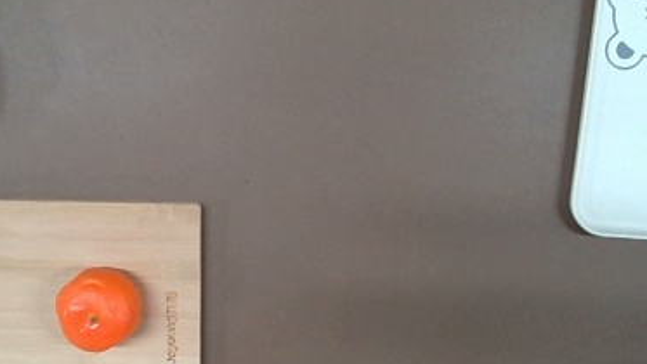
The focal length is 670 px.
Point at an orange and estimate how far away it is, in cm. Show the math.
Pixel: (99, 307)
Edges: (69, 339), (130, 278)
Apparent size = √((130 - 69)² + (339 - 278)²) = 86 px
Physical size ≈ 7.5 cm
Depth = focal length · physical size / apparent size = 670 · 7.5 / 86 = 58.4 cm
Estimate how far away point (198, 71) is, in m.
0.622
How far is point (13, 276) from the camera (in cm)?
64.0
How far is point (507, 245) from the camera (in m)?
0.637
